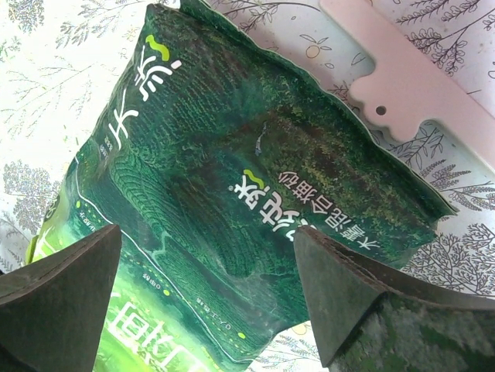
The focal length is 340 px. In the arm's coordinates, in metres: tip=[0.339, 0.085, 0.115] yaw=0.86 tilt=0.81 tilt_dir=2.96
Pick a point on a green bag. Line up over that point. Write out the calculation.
Green bag: at (249, 178)
Where the gripper would land: (233, 215)
Error right in the picture ~ 0.005 m
Error up in the picture ~ 0.019 m
Picture right, in the arm's axes = (cos(yaw), sin(yaw)) = (cos(0.86), sin(0.86)) = (0.652, 0.758)
Picture up, in the arm's axes = (-sin(yaw), cos(yaw)) = (-0.758, 0.652)
Move = error right * picture right + error up * picture up = 0.005 * (0.652, 0.758) + 0.019 * (-0.758, 0.652) = (-0.011, 0.016) m
Goal = tip + move = (0.339, 0.085) + (-0.011, 0.016) = (0.328, 0.101) m
Distance to move = sqrt((-0.011)**2 + 0.016**2) = 0.019 m
Lined up to begin with (within 0.02 m)? 0.019 < 0.02, so yes
